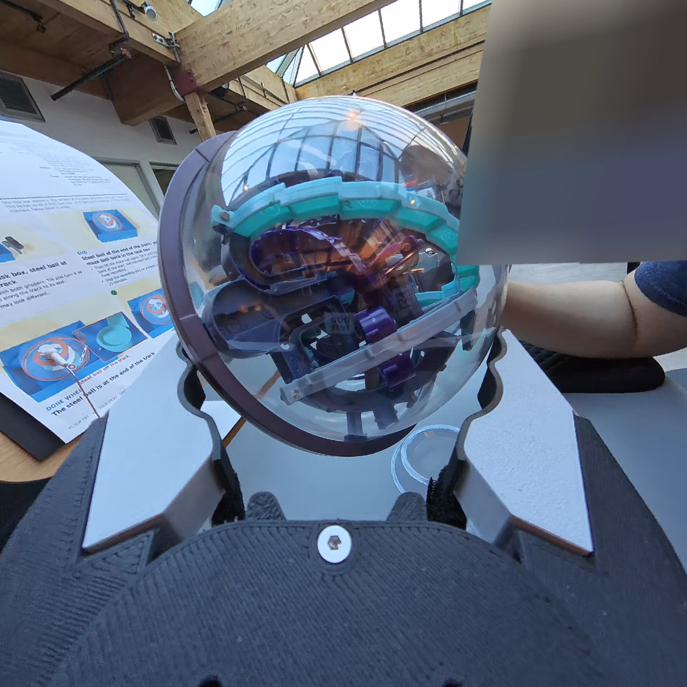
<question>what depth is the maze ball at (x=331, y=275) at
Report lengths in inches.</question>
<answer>Approximately 4.1 in.</answer>
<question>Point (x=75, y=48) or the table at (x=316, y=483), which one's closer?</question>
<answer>Closer: the table at (x=316, y=483)</answer>
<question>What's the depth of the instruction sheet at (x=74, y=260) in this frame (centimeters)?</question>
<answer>It's 33.7 cm away.</answer>
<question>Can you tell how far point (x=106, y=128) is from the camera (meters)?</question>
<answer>Roughly 4.055 m.</answer>
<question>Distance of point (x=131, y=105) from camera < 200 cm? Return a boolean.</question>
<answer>False</answer>
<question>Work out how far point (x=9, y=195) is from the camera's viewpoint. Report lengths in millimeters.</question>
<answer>It's 313 mm away.</answer>
